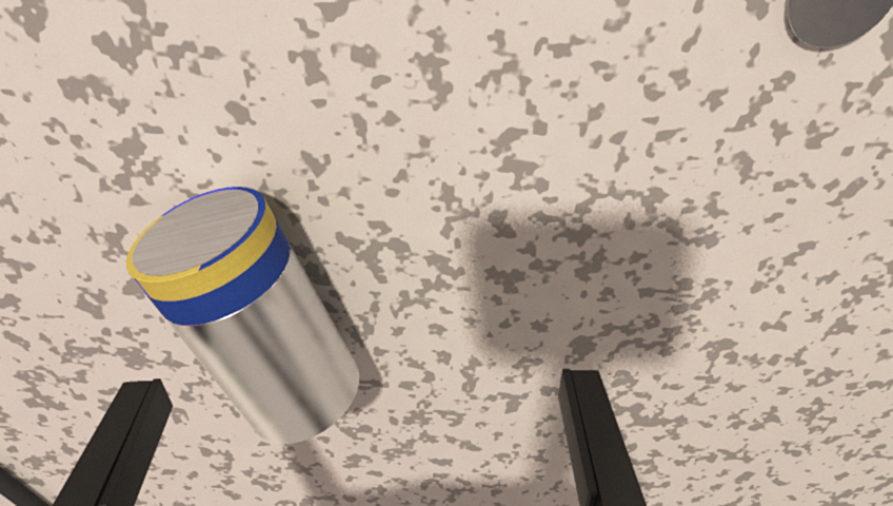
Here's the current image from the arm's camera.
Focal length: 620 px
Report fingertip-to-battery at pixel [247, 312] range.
3.1 centimetres
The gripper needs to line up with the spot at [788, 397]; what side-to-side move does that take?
13.1 centimetres to the right
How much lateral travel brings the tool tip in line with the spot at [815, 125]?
10.2 centimetres to the right
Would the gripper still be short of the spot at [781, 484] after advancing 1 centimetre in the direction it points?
yep
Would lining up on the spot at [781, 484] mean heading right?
yep
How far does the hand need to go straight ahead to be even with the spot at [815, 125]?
3.3 centimetres
